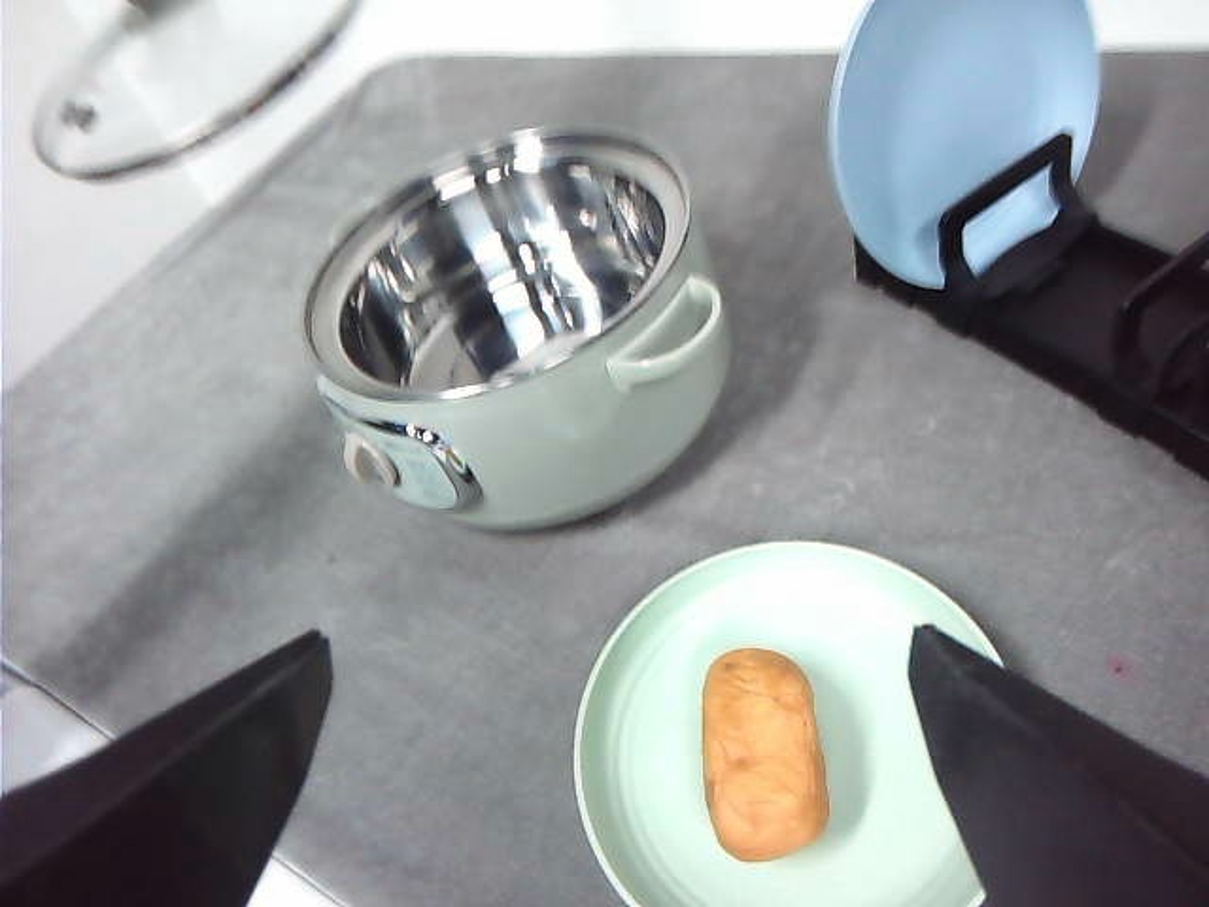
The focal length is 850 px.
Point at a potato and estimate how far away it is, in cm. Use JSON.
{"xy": [766, 783], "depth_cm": 34.9}
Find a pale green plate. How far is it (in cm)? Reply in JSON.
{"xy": [834, 605], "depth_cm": 43.6}
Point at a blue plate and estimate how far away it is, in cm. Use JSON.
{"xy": [951, 89], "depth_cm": 52.1}
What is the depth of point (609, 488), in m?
0.486
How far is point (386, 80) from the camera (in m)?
1.048
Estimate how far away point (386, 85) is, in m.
1.036
